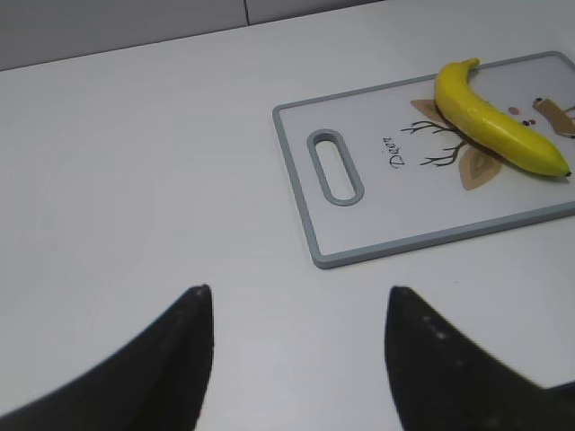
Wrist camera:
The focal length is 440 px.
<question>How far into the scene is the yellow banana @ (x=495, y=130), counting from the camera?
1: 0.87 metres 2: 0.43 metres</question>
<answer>2: 0.43 metres</answer>
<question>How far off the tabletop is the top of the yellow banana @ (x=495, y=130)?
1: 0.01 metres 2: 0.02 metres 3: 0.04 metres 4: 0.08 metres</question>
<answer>3: 0.04 metres</answer>
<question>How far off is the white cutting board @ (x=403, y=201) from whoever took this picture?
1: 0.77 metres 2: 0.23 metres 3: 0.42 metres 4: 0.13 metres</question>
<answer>3: 0.42 metres</answer>
